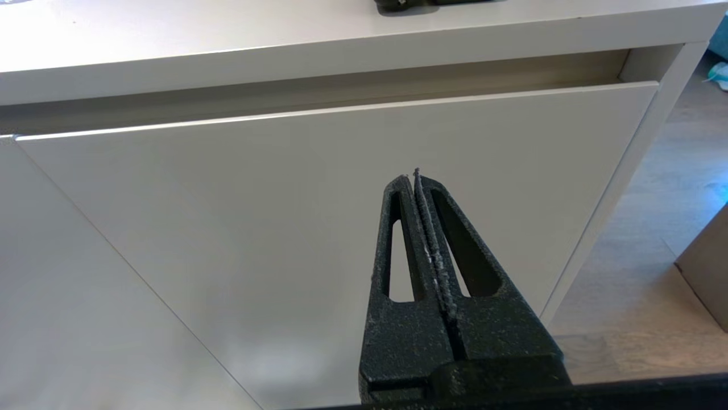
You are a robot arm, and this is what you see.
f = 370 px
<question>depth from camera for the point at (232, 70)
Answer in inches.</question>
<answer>~9.1 in</answer>
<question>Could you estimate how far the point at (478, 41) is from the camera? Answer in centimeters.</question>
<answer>~22.5 cm</answer>
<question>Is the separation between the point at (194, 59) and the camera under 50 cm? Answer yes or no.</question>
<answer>Yes</answer>
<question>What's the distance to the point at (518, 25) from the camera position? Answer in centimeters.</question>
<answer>~22.1 cm</answer>
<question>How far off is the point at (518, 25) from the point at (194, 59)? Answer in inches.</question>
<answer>~7.9 in</answer>
